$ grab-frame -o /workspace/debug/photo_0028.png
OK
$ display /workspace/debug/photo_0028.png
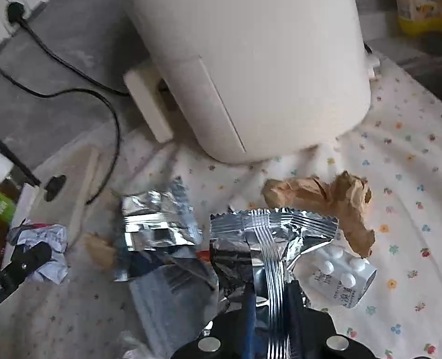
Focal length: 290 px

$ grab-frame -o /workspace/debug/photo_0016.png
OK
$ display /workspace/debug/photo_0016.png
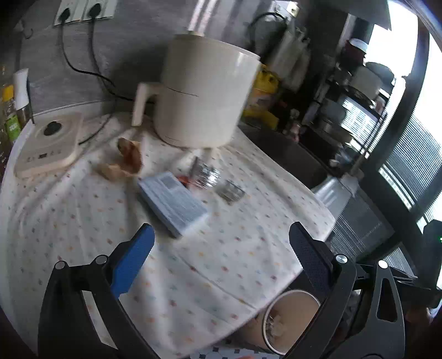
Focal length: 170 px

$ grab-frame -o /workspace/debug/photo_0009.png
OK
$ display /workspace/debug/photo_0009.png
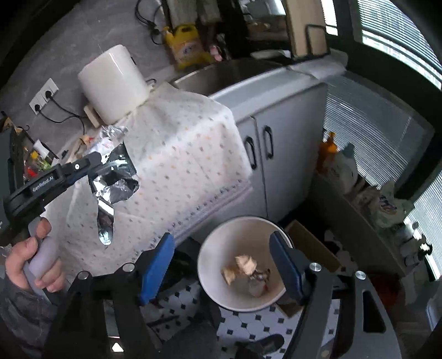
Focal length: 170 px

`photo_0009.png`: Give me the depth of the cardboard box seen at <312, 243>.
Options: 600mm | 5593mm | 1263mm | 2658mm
600mm
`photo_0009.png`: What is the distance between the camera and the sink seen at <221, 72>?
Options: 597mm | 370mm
597mm
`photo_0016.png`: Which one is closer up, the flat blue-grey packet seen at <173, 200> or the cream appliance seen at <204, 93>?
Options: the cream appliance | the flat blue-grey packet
the flat blue-grey packet
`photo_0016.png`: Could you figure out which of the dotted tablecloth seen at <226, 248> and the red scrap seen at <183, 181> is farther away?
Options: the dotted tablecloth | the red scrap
the red scrap
